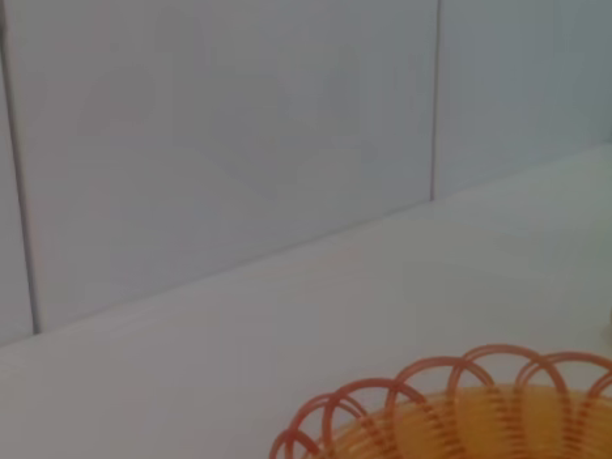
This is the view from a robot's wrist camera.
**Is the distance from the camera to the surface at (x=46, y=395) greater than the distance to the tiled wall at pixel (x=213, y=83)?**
No.

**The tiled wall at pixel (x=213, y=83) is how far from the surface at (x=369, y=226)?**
21.1 cm.

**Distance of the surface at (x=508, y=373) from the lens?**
43.9 cm.

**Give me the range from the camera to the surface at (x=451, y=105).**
72.4 cm.

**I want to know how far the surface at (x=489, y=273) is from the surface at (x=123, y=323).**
25.7 cm.

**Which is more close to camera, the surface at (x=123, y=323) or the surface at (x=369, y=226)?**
The surface at (x=123, y=323).

